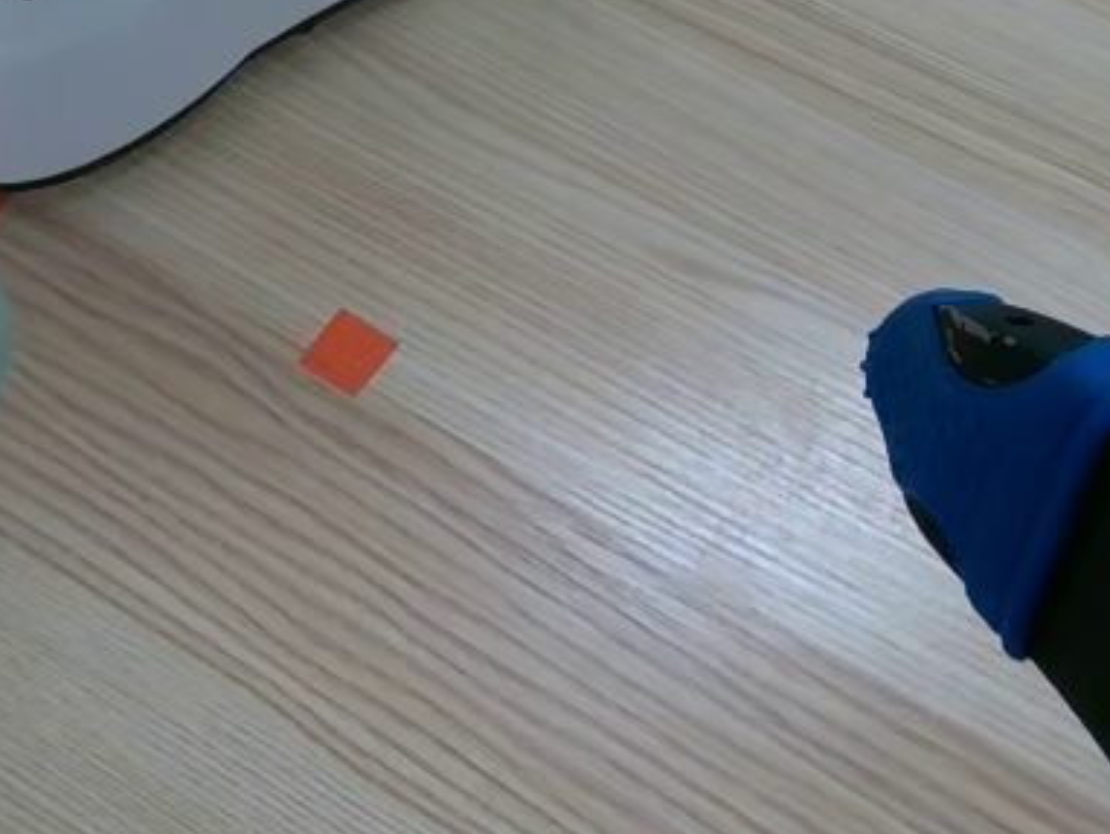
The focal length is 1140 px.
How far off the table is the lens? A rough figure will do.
It's 28 cm up.
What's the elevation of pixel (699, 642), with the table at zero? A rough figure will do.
Its height is 0 cm.
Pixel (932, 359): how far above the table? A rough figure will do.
Its height is 19 cm.
